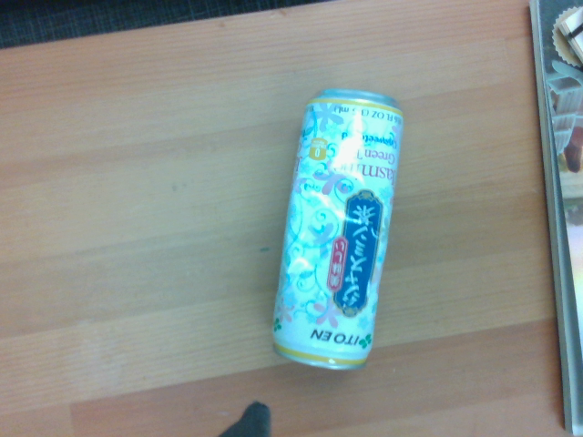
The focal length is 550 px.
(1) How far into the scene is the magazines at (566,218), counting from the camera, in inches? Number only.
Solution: 13.1
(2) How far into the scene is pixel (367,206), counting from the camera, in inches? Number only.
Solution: 11.2
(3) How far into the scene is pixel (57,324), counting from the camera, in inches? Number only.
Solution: 12.8
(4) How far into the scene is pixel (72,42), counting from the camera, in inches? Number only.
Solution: 13.2
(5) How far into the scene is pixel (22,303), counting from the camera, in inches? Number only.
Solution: 12.8
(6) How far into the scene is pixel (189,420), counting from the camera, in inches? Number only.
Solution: 12.9
